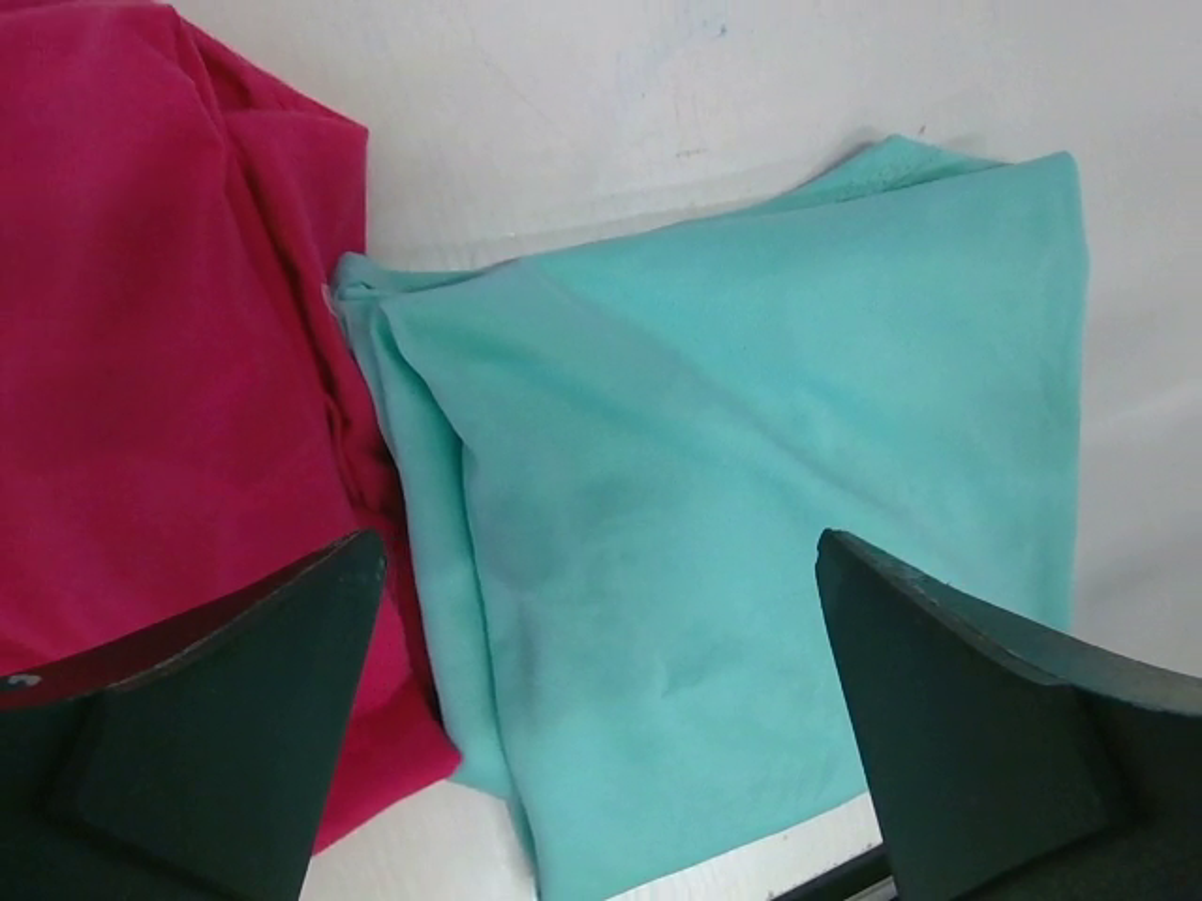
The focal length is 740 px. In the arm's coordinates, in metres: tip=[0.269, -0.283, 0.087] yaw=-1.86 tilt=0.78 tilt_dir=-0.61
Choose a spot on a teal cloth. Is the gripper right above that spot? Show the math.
Teal cloth: pixel (631, 423)
Where the gripper would land: (543, 499)
Error right in the picture ≈ 0.026 m
Error up in the picture ≈ 0.019 m
Picture right, in the arm's axes = (cos(yaw), sin(yaw)) = (cos(-1.86), sin(-1.86)) = (-0.285, -0.958)
Picture up, in the arm's axes = (-sin(yaw), cos(yaw)) = (0.958, -0.285)
Move = error right * picture right + error up * picture up = 0.026 * (-0.285, -0.958) + 0.019 * (0.958, -0.285) = (0.011, -0.030) m
New position = tip + move = (0.269, -0.283) + (0.011, -0.030) = (0.280, -0.313) m
Length of the move = sqrt(0.011^2 + (-0.030)^2) = 0.032 m
Lined up (within 0.02 m)? 0.032 >= 0.02, so no
